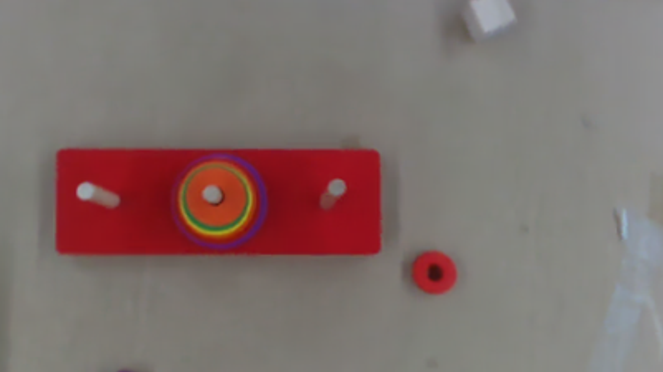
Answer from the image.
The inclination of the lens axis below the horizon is 82°.
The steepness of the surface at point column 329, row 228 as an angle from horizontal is 3°.
